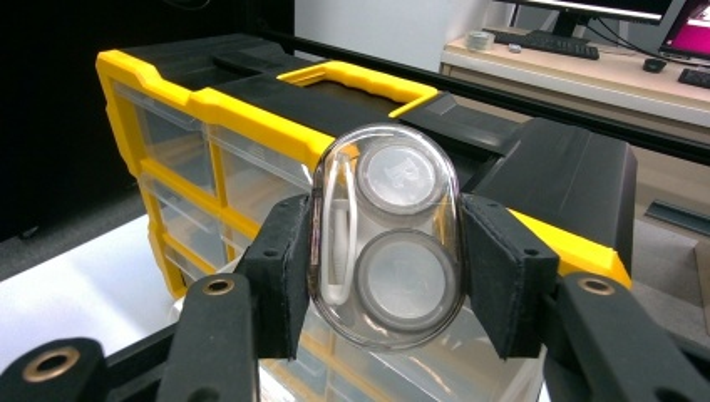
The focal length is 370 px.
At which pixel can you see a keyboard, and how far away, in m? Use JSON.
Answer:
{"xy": [545, 42], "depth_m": 1.344}

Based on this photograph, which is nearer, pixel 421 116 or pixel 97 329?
pixel 421 116

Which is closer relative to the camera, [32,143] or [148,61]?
[148,61]

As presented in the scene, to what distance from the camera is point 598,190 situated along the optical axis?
0.181 m

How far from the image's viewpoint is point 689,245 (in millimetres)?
1642

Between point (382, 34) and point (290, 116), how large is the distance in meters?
1.283

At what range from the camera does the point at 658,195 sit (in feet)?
3.836

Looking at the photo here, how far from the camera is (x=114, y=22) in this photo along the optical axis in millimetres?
1197

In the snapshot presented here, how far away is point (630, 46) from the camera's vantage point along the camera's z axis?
4.599ft

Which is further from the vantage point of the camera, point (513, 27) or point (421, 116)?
point (513, 27)

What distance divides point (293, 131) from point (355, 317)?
0.478ft

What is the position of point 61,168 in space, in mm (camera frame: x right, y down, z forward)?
(-1022, -113, 1259)

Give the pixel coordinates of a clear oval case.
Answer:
(385, 233)

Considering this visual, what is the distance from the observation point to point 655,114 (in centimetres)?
102.9

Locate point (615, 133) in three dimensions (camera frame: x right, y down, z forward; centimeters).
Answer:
(62.6, -16.2, 86.7)

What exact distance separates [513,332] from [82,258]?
621mm

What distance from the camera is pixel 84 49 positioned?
45.82 inches

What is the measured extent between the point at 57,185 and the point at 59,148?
0.454 ft

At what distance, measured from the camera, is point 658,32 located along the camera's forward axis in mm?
1364
